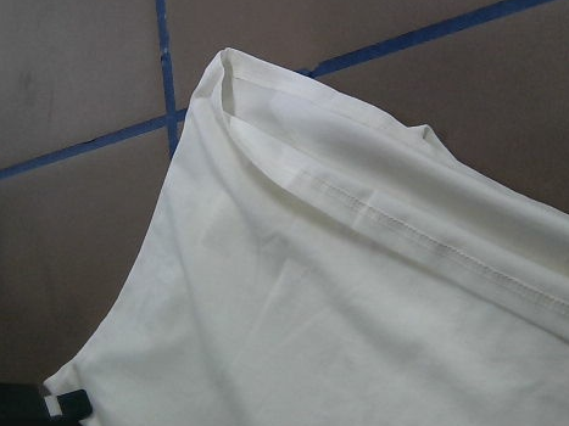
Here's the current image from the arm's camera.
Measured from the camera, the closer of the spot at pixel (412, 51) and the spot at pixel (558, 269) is the spot at pixel (558, 269).
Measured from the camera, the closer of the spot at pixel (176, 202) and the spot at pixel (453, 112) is the spot at pixel (453, 112).
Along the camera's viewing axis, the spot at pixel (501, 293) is 32.8 cm out.
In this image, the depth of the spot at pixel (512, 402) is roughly 32.0 cm.
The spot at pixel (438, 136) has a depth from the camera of 35.4 cm.
